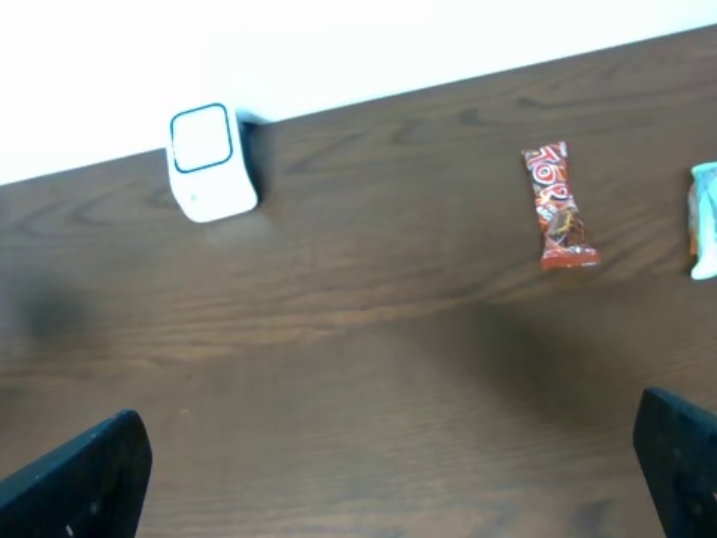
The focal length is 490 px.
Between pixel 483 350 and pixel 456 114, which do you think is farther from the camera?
pixel 456 114

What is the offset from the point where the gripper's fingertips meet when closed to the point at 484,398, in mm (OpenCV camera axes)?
(105, 76, 316)

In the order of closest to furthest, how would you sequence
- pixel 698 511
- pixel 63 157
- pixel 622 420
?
pixel 698 511
pixel 622 420
pixel 63 157

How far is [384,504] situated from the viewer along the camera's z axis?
0.382 m

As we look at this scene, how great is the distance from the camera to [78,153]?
69.9cm

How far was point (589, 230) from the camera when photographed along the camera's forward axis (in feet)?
1.576

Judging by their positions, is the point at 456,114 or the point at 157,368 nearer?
the point at 157,368

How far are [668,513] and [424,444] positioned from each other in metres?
0.333

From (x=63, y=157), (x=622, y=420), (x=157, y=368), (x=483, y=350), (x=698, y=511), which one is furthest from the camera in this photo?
(x=63, y=157)

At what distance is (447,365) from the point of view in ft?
1.424

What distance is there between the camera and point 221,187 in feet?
1.810

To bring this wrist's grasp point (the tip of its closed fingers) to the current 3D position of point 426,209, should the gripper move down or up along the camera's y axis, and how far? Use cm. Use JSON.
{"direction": "up", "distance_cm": 10.0}

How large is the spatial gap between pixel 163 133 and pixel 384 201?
13.53 inches

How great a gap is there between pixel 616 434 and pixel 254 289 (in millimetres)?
368

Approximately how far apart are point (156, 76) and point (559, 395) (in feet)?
1.920

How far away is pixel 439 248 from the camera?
507mm

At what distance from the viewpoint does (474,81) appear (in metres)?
0.647

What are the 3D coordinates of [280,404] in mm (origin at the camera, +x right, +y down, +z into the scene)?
(-71, 124, 448)

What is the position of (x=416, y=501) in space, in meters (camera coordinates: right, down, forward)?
(0.046, 0.182, 0.378)

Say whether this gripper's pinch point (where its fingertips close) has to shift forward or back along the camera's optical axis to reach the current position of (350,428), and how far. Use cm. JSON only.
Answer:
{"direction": "forward", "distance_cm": 32.7}

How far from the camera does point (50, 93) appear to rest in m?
0.620

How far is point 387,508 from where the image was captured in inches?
14.93

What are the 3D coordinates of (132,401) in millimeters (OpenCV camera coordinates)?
(-222, 130, 484)

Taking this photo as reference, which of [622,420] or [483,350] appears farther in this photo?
[483,350]

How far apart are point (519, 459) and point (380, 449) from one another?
112mm

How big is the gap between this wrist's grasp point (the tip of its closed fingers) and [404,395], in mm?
344

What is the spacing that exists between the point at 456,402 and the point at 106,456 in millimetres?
363
